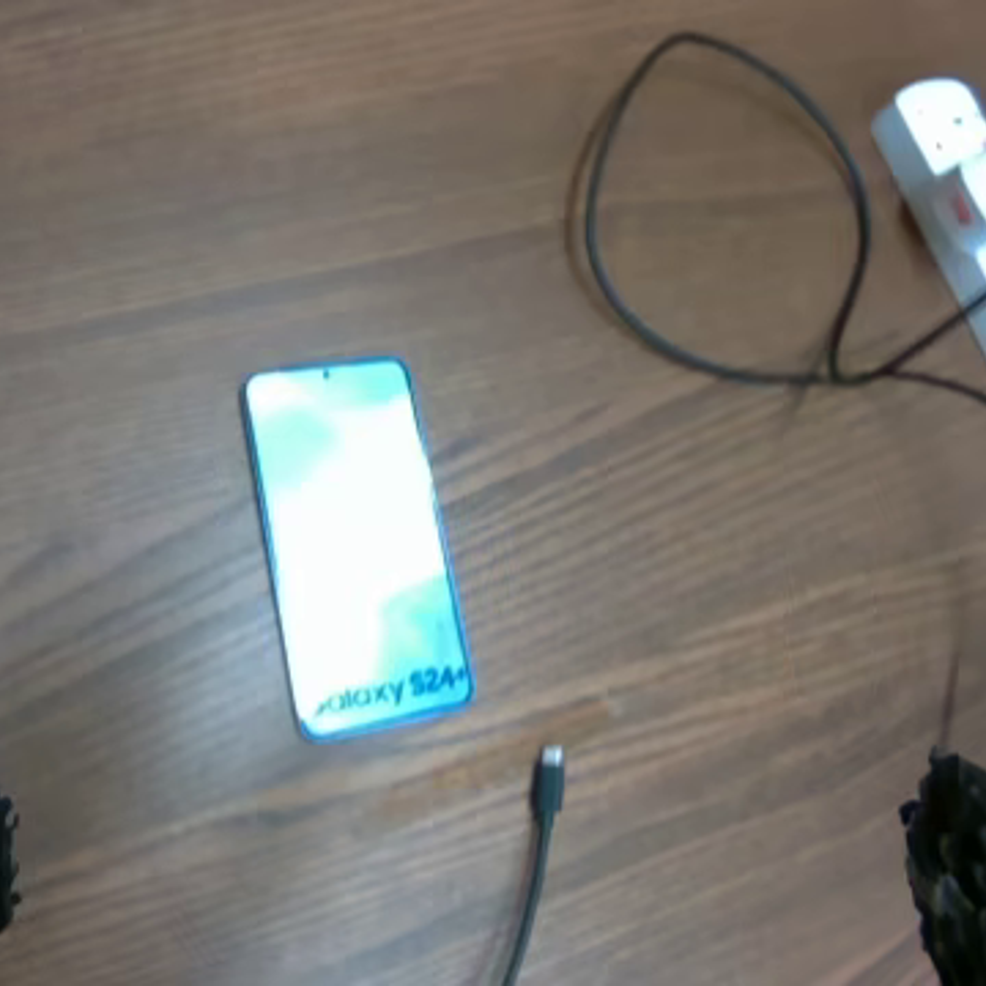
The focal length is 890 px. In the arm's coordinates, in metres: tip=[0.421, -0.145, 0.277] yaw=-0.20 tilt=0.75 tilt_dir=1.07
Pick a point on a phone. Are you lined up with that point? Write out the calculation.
Phone: pixel (368, 614)
Going straight down, the gripper lands at: (239, 745)
Gap right in the image ≈ 0.049 m
Gap up in the image ≈ 0.054 m
Image right, in the arm's axes = (cos(yaw), sin(yaw)) = (cos(-0.20), sin(-0.20)) = (0.980, -0.199)
Image up, in the arm's axes = (-sin(yaw), cos(yaw)) = (0.199, 0.980)
Move = gap right × image right + gap up × image up = 0.049 × (0.980, -0.199) + 0.054 × (0.199, 0.980) = (0.059, 0.043) m
Goal = tip + move = (0.421, -0.145) + (0.059, 0.043) = (0.480, -0.102) m
Length of the move = √(0.059² + 0.043²) = 0.073 m
Lined up (within 0.02 m)? 0.073 ≥ 0.02, so no
